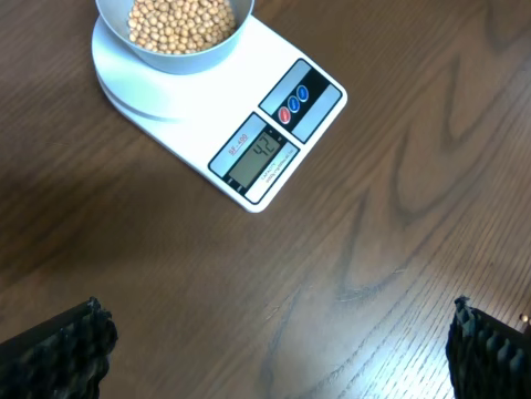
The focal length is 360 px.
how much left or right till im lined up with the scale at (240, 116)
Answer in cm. 3.8 cm left.
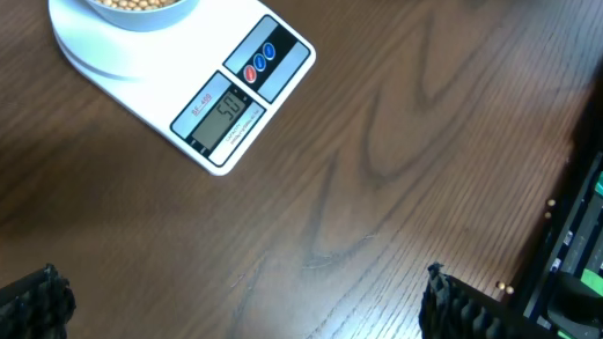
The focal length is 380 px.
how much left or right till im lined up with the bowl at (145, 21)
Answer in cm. 7.8 cm left.
